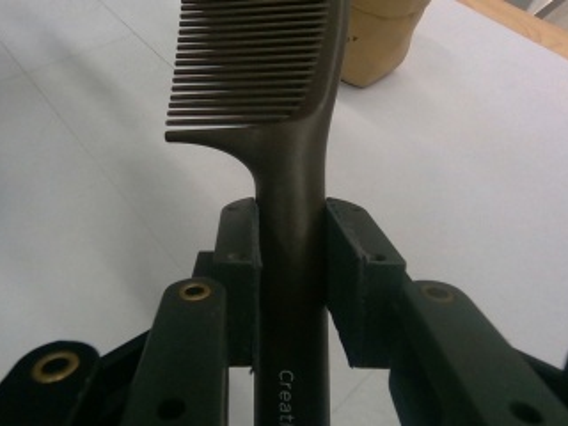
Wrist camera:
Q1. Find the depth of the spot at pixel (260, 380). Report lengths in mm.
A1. 83 mm.

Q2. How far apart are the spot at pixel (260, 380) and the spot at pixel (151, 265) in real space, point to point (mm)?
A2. 137 mm.

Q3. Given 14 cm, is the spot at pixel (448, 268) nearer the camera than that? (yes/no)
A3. No.

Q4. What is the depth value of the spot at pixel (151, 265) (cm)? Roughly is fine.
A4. 20 cm.

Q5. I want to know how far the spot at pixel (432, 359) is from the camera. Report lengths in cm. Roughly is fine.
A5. 6 cm.

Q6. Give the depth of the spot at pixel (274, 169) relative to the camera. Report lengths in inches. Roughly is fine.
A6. 3 in.

